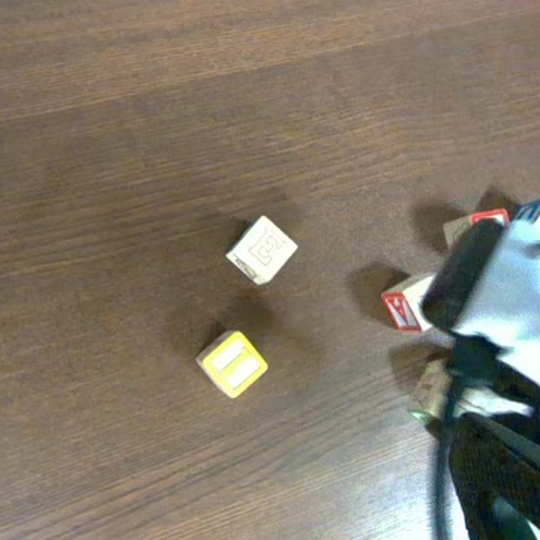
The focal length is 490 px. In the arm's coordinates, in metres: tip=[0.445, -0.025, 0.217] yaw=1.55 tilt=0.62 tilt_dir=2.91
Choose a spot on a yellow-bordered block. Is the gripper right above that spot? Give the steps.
Yellow-bordered block: pixel (233, 362)
Spot straight below the gripper: (162, 375)
Error right in the picture ~ 0.041 m
Error up in the picture ~ 0.010 m
Picture right, in the arm's axes = (cos(yaw), sin(yaw)) = (cos(1.55), sin(1.55)) = (0.021, 1.000)
Picture up, in the arm's axes = (-sin(yaw), cos(yaw)) = (-1.000, 0.021)
Move = error right * picture right + error up * picture up = 0.041 * (0.021, 1.000) + 0.010 * (-1.000, 0.021) = (-0.009, 0.041) m
Target = tip + move = (0.445, -0.025) + (-0.009, 0.041) = (0.436, 0.016) m
Length of the move = sqrt((-0.009)**2 + 0.041**2) = 0.042 m
Lined up (within 0.02 m)? 0.042 >= 0.02, so no
